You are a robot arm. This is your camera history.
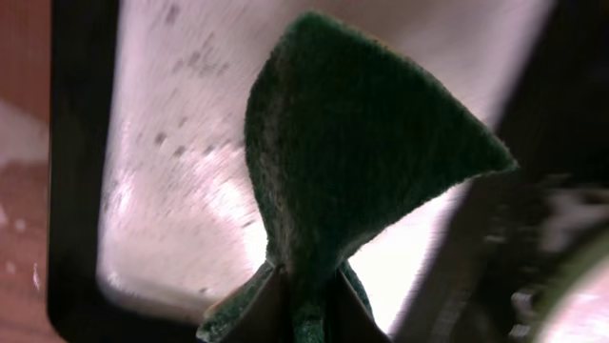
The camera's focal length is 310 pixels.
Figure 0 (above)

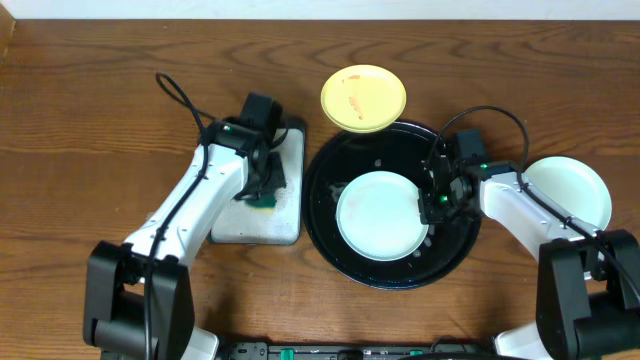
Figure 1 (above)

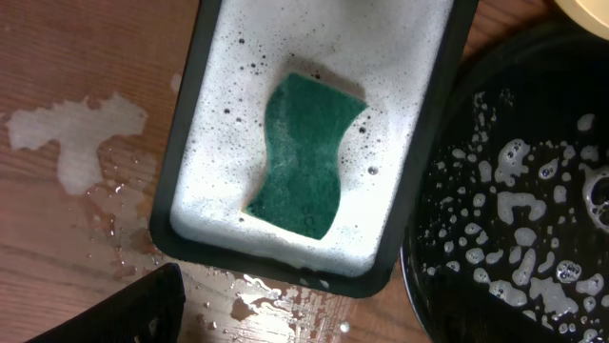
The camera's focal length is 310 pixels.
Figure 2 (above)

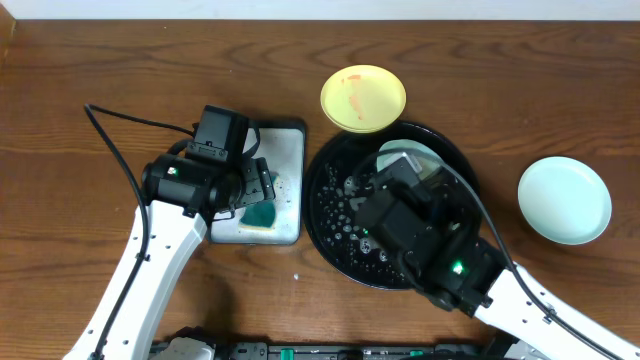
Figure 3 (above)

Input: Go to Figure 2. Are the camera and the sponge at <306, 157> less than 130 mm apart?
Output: no
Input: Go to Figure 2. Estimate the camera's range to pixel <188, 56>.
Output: around 230 mm
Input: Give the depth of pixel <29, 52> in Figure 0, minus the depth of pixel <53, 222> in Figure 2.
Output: -100 mm
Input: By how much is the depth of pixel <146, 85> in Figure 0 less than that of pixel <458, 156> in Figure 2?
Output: 122 mm
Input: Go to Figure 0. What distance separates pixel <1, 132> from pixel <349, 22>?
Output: around 193 mm
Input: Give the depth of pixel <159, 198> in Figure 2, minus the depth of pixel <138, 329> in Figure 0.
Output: 61 mm
